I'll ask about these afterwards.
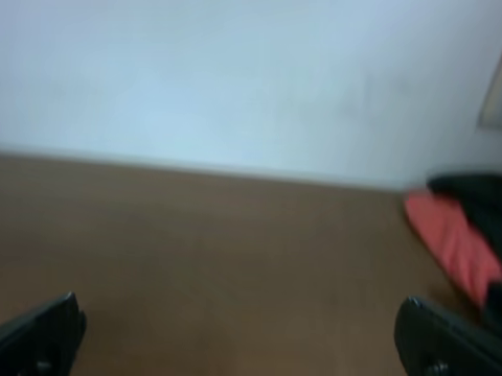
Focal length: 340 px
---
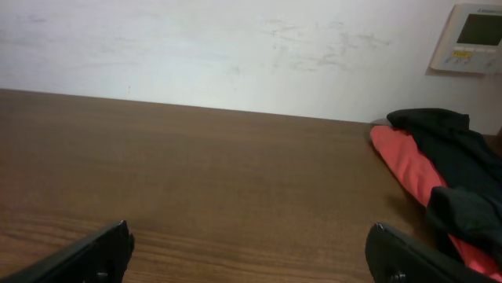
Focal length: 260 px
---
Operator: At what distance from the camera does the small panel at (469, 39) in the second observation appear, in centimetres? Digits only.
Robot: 51.0
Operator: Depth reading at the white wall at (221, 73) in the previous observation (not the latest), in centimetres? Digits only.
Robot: 56.8
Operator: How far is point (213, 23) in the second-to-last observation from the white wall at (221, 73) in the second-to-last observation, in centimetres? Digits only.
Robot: 7.8
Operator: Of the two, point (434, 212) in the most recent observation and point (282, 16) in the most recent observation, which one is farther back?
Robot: point (282, 16) in the most recent observation
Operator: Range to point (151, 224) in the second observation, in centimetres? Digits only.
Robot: 31.0
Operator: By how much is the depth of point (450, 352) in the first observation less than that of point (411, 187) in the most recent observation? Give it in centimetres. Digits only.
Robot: 31.8
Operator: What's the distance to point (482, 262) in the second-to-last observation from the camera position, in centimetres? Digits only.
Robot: 40.2
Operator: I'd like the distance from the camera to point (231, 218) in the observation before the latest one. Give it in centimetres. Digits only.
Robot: 49.5
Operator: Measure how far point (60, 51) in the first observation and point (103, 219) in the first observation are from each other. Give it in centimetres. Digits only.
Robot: 31.8
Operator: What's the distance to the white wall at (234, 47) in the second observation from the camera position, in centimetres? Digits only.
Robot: 56.2
